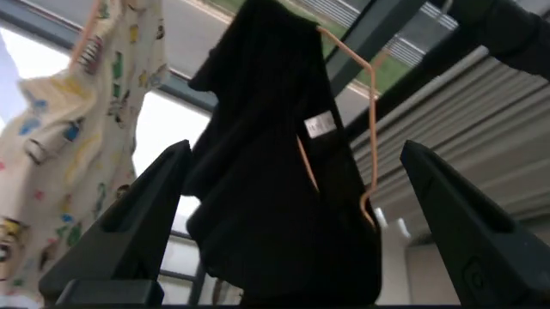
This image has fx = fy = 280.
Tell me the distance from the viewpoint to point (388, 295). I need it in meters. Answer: Approx. 1.50 m
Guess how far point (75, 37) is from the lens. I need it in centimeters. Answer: Approx. 132 cm
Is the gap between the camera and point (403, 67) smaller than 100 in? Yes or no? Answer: Yes
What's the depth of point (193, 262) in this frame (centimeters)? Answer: Approx. 118 cm
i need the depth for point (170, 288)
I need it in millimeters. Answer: Approx. 1103 mm
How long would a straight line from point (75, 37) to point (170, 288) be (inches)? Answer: Approx. 49 in
